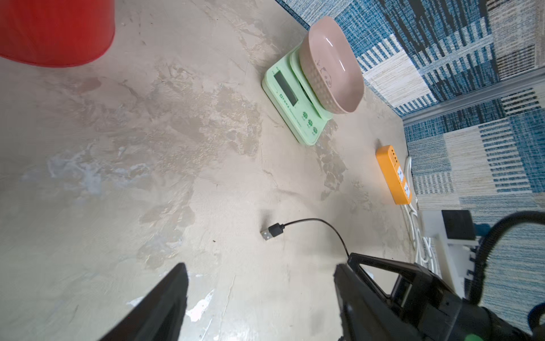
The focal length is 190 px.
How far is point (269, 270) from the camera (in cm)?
23.8
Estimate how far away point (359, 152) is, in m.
0.447
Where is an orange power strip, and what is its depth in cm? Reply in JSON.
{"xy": [387, 158], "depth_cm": 49.1}
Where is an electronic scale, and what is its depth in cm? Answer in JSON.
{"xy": [286, 87], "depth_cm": 29.4}
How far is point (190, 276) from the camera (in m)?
0.182
